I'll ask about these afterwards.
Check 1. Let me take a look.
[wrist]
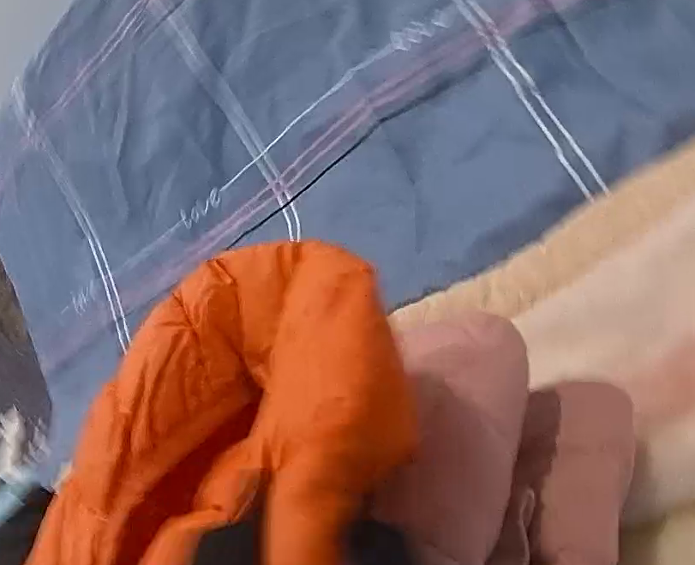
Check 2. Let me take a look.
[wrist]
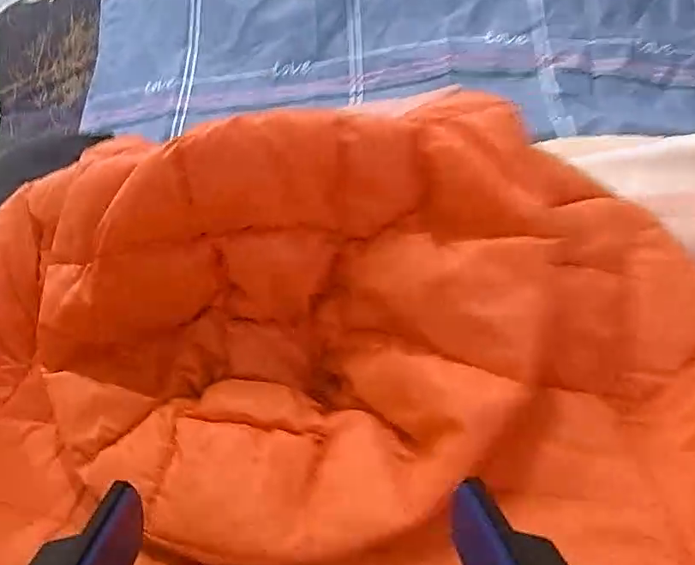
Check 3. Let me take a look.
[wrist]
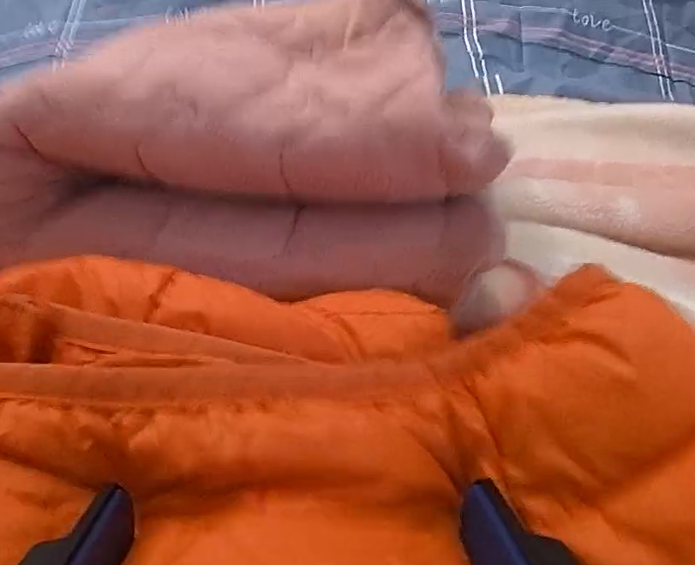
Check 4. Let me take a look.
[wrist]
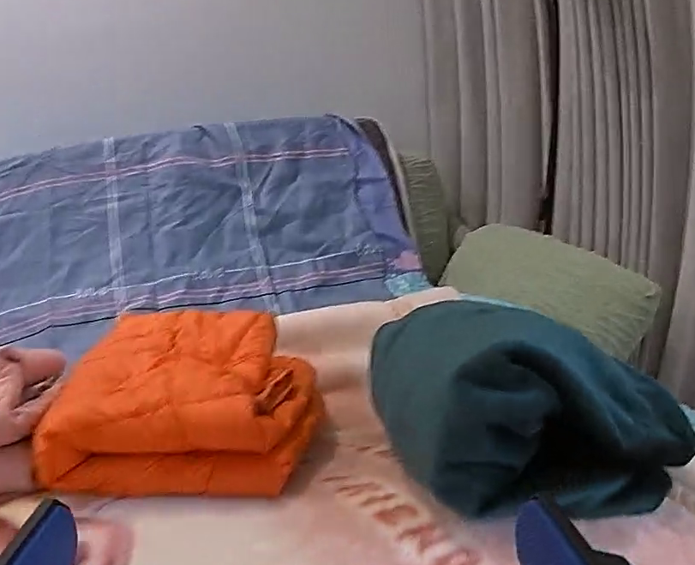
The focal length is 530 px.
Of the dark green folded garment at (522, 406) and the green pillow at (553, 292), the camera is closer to the dark green folded garment.
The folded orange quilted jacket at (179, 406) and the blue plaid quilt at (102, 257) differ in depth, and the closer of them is the folded orange quilted jacket.
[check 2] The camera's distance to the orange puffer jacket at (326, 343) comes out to 25 centimeters.
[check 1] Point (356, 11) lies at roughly 55 centimeters from the camera.
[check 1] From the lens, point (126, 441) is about 17 centimeters away.
